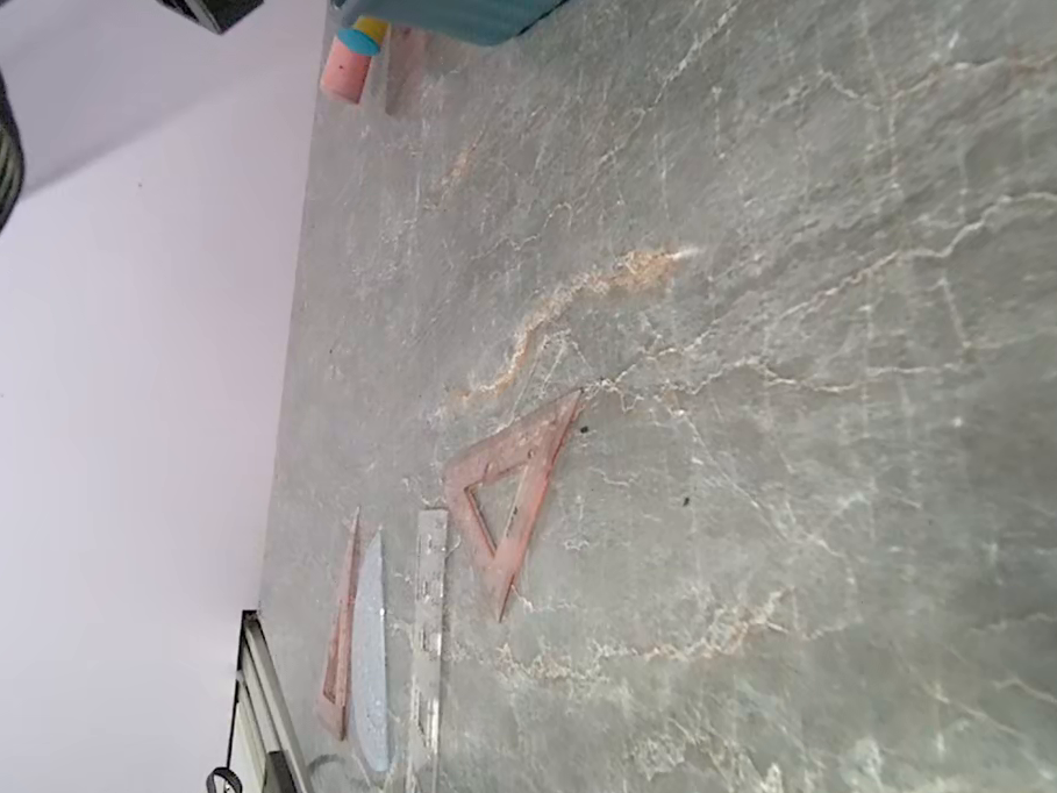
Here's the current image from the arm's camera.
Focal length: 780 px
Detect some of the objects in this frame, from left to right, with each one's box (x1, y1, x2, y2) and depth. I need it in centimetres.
pink triangle ruler: [316, 513, 360, 741], 45.3 cm
pink triangle ruler: [444, 391, 583, 620], 26.1 cm

